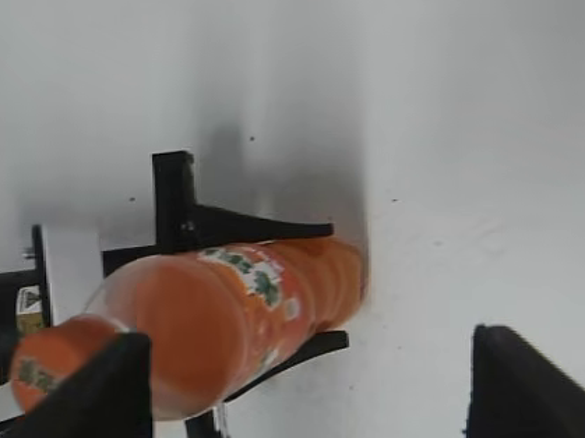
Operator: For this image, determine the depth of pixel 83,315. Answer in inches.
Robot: 8.5 in
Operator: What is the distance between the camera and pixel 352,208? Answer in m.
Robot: 0.407 m
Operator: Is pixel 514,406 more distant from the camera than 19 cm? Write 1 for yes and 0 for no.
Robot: 0
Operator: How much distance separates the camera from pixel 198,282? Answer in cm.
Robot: 24.7 cm
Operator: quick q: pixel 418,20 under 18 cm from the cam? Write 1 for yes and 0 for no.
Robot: 0
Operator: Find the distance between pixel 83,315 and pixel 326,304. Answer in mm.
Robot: 154 mm
